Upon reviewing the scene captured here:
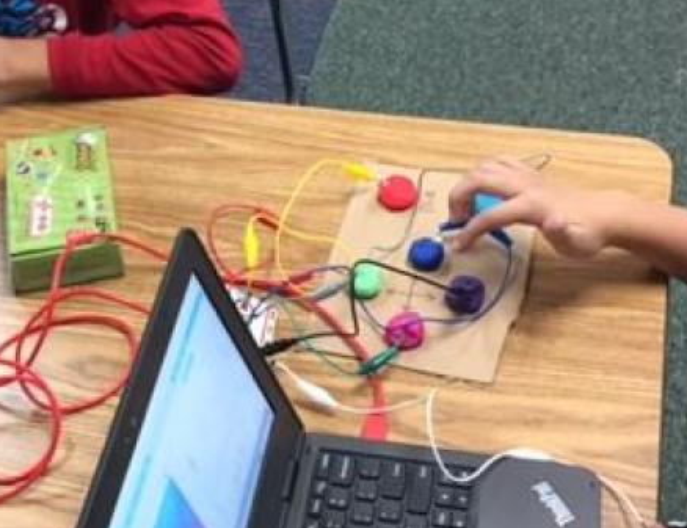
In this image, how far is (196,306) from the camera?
2.78 feet

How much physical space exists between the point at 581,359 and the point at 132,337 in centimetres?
34

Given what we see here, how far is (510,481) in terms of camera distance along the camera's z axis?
936mm

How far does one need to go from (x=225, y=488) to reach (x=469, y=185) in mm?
345

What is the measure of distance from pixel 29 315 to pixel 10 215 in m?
0.09

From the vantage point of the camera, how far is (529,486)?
3.06 ft

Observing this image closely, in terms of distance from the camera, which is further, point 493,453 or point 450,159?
point 450,159

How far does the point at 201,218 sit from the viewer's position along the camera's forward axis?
113 centimetres

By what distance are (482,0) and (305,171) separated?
1.43 m

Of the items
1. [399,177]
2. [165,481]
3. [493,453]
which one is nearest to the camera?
[165,481]

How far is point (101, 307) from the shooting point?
1.07 m

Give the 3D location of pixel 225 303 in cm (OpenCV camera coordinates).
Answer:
(-8, 3, 89)

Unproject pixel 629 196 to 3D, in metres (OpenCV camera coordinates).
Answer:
(0.23, -0.05, 1.10)

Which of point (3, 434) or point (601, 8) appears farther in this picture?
point (601, 8)

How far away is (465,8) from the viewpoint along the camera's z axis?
2.49 meters

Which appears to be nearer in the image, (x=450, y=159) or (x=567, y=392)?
(x=567, y=392)

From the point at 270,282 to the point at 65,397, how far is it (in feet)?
0.61

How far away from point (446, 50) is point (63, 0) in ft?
3.56

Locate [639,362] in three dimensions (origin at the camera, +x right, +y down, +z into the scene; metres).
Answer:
(0.21, 0.07, 1.01)

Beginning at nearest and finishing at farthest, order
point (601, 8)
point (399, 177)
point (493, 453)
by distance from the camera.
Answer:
1. point (493, 453)
2. point (399, 177)
3. point (601, 8)

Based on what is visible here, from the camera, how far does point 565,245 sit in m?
1.05

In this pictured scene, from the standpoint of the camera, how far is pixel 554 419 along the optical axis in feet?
3.19

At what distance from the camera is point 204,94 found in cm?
132
